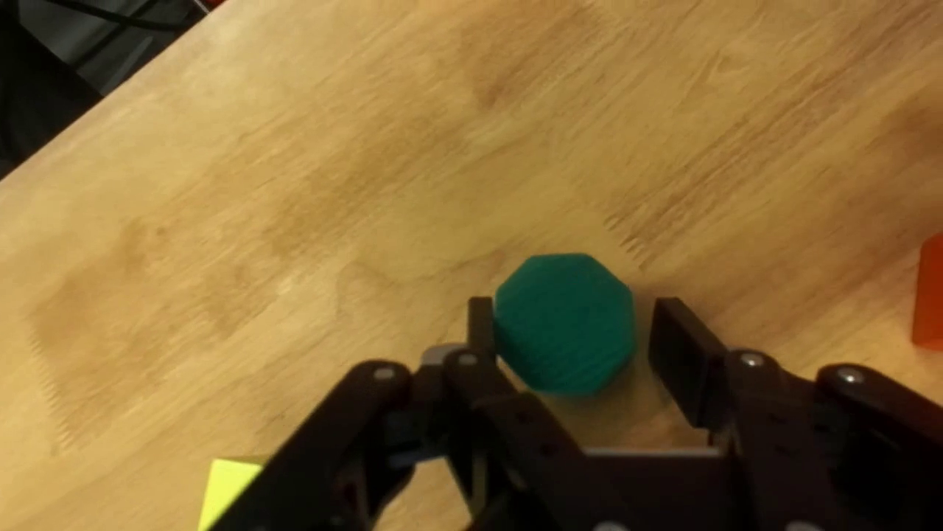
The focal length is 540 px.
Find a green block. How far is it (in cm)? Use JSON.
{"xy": [564, 314], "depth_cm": 15.3}
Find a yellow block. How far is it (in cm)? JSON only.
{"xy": [233, 473], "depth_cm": 16.5}
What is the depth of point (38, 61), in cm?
61.2
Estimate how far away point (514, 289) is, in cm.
15.9
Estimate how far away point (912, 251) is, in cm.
16.2
